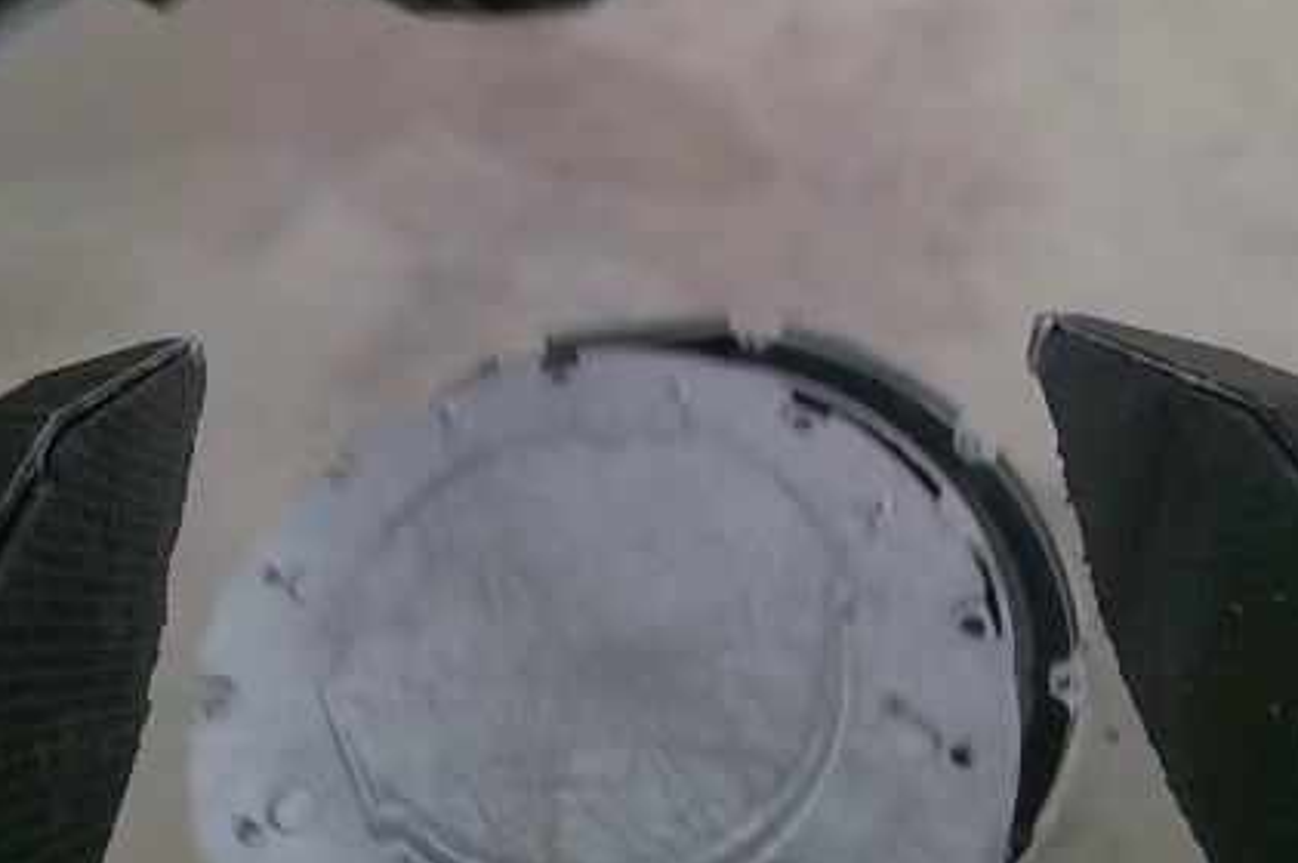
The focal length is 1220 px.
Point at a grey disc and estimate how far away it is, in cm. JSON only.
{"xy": [612, 704], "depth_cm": 13.1}
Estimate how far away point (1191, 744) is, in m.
0.076
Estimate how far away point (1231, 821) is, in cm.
7.2
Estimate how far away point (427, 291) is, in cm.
22.8
